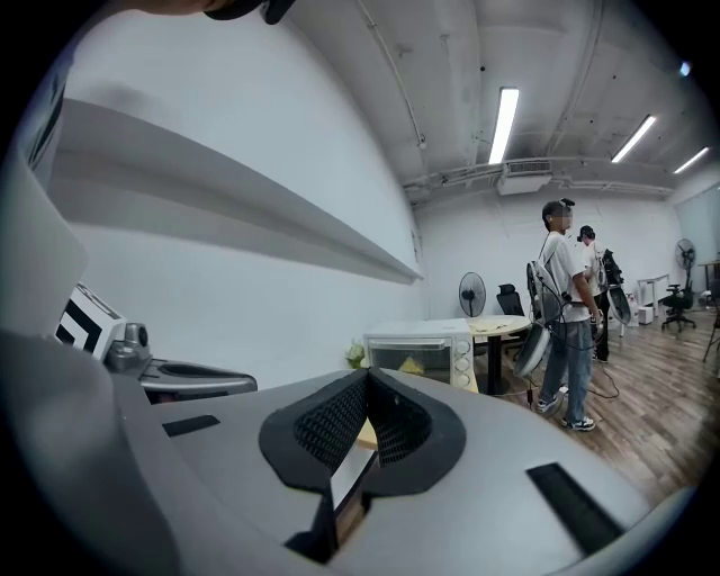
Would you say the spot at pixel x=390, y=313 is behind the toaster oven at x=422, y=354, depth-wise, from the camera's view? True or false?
True
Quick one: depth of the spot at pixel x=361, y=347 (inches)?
Depth: 33.9 in.
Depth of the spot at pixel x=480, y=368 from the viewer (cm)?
I'd estimate 201.3 cm.
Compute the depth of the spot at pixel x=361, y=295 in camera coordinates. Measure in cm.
Roughly 111.0 cm.
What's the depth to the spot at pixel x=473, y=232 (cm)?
Its depth is about 283.3 cm.
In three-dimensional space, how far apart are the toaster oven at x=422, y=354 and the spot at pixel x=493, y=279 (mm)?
About 2883 mm, straight-line.
